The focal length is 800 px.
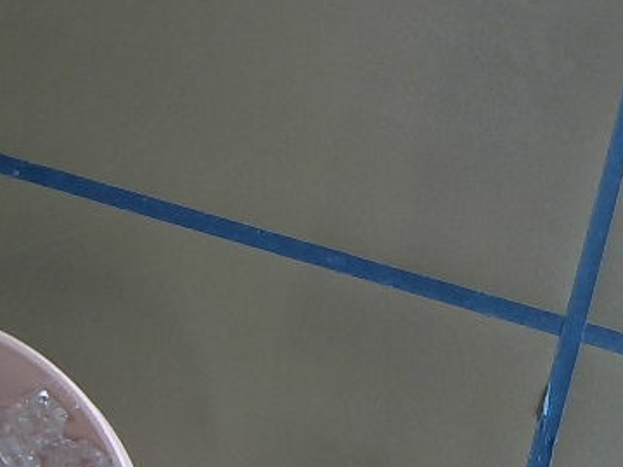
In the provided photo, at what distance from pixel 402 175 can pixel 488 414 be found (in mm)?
126

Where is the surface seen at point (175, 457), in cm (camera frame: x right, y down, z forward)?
(-6.3, 10.5, 37.6)

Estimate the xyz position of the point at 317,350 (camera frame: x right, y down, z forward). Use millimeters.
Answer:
(3, 56, 384)

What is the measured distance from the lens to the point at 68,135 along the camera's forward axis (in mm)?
425

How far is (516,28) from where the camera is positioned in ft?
1.380

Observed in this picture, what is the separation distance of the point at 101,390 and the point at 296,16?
0.215 m

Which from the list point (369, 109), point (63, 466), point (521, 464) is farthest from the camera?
point (369, 109)

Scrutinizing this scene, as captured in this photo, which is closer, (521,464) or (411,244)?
(521,464)

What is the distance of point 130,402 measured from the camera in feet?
1.264

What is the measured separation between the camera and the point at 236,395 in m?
0.381

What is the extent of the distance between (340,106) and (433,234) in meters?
0.083

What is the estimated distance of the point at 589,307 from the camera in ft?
1.240

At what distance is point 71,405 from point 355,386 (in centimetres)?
12.9

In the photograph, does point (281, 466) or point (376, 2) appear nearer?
point (281, 466)

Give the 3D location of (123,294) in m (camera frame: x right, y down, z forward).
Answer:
(-0.091, 0.030, 0.400)

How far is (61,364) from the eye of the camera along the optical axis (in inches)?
15.47

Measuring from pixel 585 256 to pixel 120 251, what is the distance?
230 mm

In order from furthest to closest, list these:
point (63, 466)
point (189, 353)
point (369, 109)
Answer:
point (369, 109)
point (189, 353)
point (63, 466)

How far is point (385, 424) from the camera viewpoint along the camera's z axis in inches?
14.63

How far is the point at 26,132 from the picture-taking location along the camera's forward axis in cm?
42.7

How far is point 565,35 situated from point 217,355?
9.58 inches

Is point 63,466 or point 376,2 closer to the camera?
point 63,466

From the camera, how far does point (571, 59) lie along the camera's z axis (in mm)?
413
